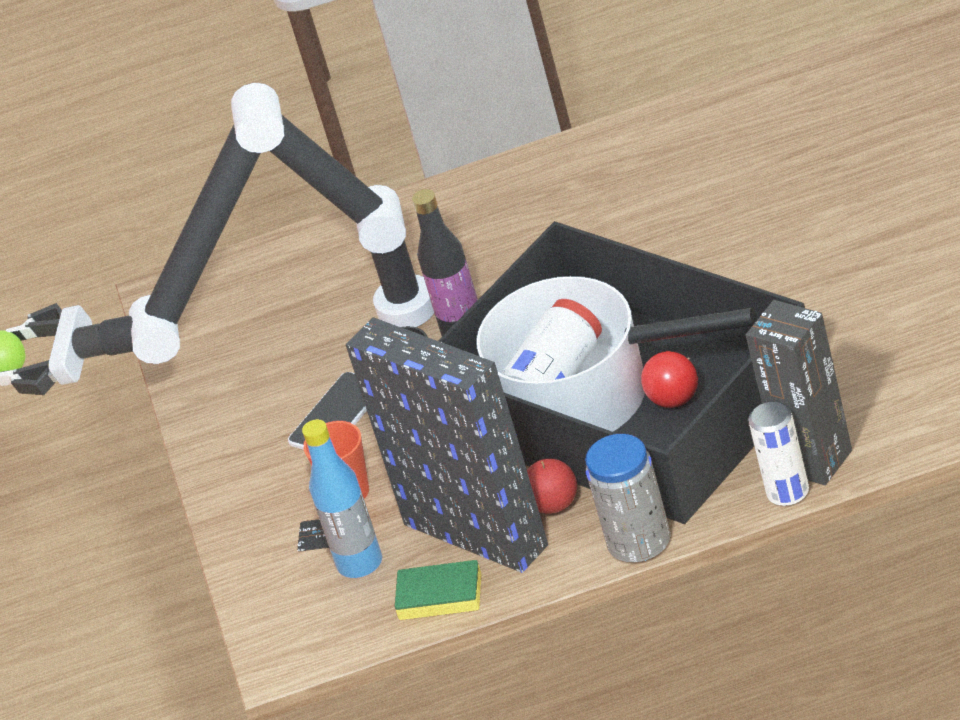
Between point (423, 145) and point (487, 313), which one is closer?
point (487, 313)

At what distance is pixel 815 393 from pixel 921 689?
1078 mm

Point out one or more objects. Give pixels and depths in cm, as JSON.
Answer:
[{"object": "box", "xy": [802, 383], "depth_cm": 488.8}, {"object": "jar", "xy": [627, 498], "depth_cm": 489.6}]

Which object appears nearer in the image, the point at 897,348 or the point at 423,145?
the point at 897,348

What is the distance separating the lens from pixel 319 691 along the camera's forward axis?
4.95m

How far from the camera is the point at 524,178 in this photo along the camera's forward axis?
5.58 metres

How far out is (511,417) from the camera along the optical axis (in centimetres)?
509.5

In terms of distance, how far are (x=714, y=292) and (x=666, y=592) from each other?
1.06 meters

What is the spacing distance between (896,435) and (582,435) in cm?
39.1

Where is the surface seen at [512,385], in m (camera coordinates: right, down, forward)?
(0.041, 0.032, 5.103)

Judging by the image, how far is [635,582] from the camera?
4.97 metres

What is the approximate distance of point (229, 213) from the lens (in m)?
5.22

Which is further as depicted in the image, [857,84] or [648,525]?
[857,84]

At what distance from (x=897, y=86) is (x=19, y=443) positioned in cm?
185.8

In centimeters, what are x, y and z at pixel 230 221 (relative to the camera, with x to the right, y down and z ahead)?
(-43.4, -24.1, 705.3)

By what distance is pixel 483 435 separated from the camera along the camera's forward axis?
485.5 centimetres

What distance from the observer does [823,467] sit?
498.4 centimetres

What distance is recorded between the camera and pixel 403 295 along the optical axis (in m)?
5.38
